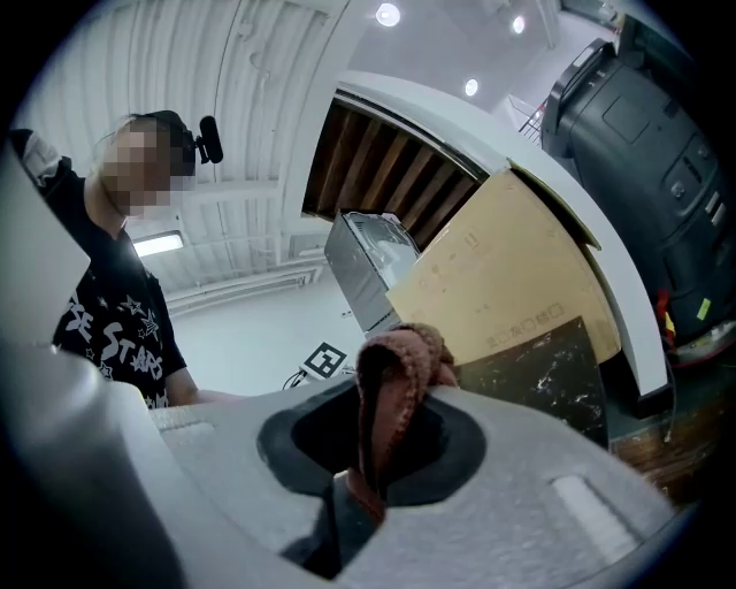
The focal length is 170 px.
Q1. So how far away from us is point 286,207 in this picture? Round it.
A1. 1.6 m

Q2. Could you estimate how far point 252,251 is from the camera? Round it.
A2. 2.1 m

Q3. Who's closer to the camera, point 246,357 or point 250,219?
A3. Point 250,219

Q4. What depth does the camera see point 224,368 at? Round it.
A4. 1.8 m

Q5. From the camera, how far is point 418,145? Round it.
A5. 1.4 m

